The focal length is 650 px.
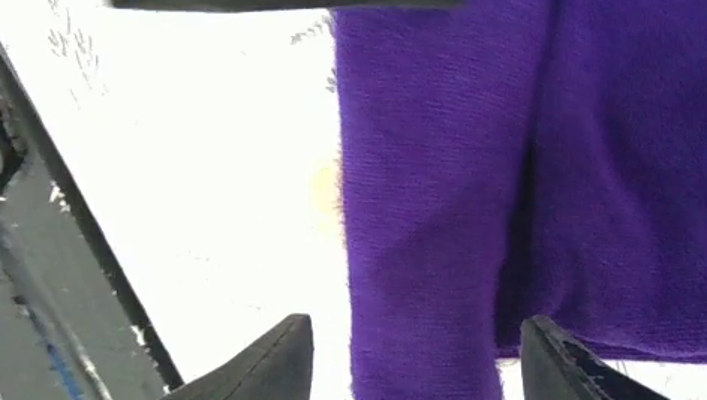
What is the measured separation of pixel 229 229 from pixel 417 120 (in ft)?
0.399

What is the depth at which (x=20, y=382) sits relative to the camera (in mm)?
347

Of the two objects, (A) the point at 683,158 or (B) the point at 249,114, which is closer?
(A) the point at 683,158

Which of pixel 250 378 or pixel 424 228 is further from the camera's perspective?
pixel 424 228

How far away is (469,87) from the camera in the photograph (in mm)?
160

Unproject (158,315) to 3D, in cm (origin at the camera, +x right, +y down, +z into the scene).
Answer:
(-8.5, 5.1, 29.1)

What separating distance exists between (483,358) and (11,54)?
27.4 centimetres

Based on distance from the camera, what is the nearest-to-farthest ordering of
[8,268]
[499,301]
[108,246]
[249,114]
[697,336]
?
[697,336], [499,301], [249,114], [108,246], [8,268]

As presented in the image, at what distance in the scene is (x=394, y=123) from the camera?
17.0 cm

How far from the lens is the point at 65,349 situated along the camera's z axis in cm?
32.8

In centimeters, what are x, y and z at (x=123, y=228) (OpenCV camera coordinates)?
(-10.0, 1.3, 29.7)

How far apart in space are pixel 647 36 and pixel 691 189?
0.040m

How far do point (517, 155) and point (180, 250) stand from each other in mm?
164

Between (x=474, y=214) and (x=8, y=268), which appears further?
(x=8, y=268)

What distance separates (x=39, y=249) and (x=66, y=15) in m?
0.111

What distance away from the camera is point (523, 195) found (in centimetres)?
18.1

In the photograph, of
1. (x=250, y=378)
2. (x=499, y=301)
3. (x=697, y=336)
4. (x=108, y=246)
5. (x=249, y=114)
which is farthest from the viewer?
(x=108, y=246)

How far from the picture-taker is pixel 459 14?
162 millimetres

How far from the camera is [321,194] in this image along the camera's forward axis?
9.37 inches

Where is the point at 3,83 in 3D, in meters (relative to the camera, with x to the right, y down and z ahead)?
(-0.165, -0.055, 0.332)

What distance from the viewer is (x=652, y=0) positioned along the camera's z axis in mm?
160

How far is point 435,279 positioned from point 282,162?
0.097 metres

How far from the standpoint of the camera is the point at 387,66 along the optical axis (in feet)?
0.562
